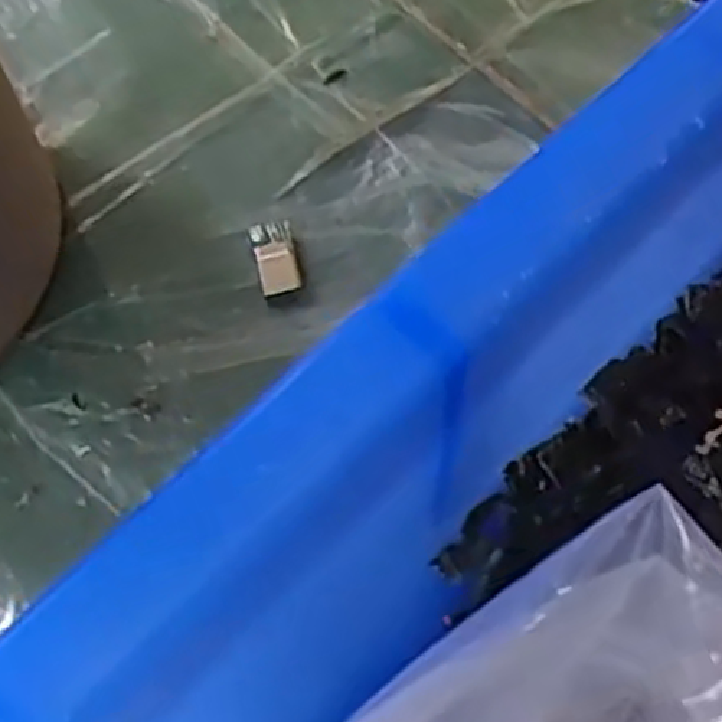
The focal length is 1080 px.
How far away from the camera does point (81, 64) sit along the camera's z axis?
239 mm

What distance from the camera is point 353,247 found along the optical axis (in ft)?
0.719

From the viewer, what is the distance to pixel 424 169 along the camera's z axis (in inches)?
8.91

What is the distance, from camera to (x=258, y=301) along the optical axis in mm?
213

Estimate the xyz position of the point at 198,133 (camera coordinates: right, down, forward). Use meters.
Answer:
(-0.035, -0.048, 0.230)

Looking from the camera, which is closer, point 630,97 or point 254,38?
point 630,97

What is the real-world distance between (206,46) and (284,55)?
0.018 meters

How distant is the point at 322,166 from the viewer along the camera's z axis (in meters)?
0.227

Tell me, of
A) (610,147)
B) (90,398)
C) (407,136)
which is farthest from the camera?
(407,136)

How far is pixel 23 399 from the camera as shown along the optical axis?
202 mm

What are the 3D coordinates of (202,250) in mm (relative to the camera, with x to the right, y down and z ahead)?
(-32, -22, 219)

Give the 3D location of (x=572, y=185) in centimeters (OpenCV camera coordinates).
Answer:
(2.7, -2.2, 13.8)

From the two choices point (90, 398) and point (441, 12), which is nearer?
point (90, 398)

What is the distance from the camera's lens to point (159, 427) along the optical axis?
0.196 meters

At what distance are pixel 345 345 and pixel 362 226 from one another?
0.096 metres

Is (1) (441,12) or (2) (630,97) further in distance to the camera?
(1) (441,12)

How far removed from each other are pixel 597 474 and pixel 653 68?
0.248 ft

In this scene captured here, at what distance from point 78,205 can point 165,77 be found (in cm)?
3.7

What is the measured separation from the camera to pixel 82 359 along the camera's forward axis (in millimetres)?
207

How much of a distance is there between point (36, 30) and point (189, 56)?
1.37 inches

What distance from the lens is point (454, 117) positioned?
234 millimetres

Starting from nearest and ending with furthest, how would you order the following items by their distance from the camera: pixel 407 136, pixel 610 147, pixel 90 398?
pixel 610 147 < pixel 90 398 < pixel 407 136
